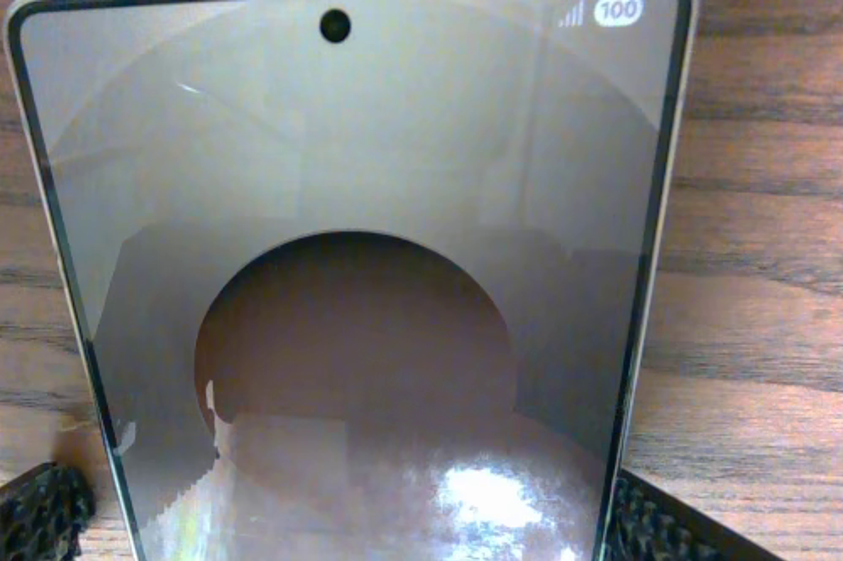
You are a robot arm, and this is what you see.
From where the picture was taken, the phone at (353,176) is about seven centimetres away.
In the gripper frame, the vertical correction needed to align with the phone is six centimetres up.
